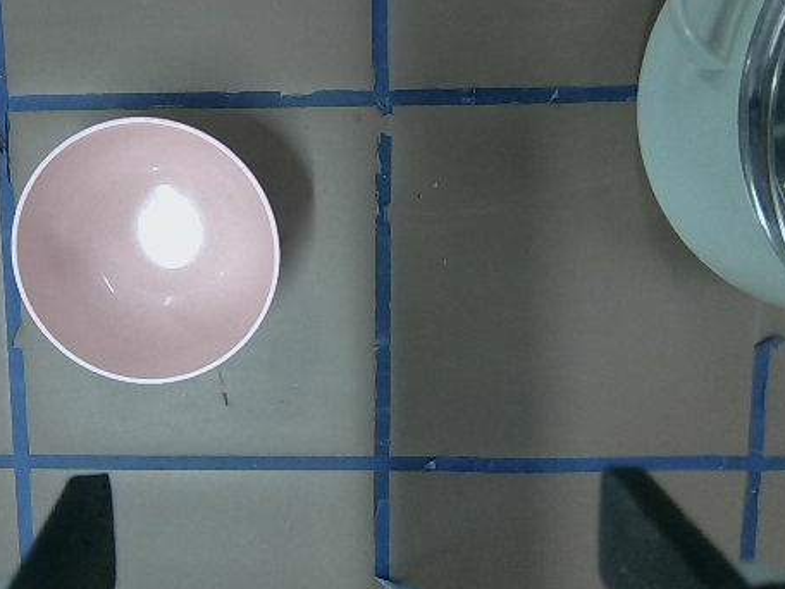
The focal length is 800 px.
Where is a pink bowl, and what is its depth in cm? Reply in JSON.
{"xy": [143, 228], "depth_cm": 49.8}
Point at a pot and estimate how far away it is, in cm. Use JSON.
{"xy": [737, 78], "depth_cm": 35.6}
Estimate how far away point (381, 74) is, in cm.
48.7
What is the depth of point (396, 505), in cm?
52.7
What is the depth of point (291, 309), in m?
0.510
